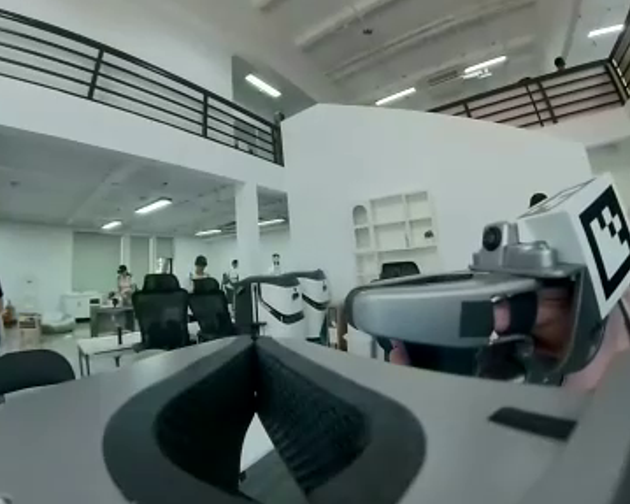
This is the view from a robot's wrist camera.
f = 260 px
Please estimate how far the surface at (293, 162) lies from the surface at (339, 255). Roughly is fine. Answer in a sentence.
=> The real-world distance between the surface at (293, 162) and the surface at (339, 255) is approximately 1.8 metres.
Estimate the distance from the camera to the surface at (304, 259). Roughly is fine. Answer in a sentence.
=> From the viewpoint of this photo, the surface at (304, 259) is 4.2 metres away.
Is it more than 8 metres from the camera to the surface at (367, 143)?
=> no
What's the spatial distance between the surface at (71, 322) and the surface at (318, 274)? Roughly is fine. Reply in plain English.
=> Straight-line distance, the surface at (71, 322) to the surface at (318, 274): 5.9 metres.
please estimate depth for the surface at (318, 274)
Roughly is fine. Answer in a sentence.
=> The estimated depth of the surface at (318, 274) from the camera is 3.8 metres.
